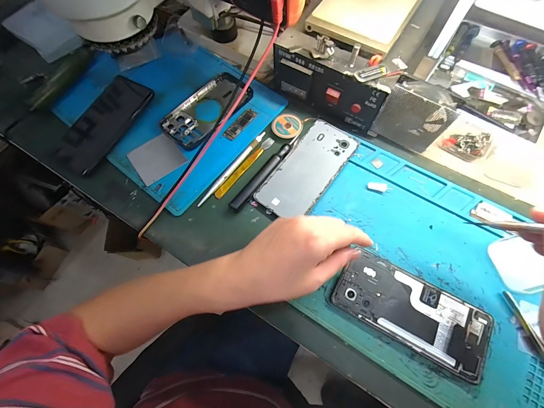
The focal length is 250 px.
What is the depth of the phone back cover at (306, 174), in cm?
34.9
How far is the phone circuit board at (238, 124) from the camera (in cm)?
38.7
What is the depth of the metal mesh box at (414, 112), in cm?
32.8
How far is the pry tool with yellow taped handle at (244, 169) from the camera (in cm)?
36.0
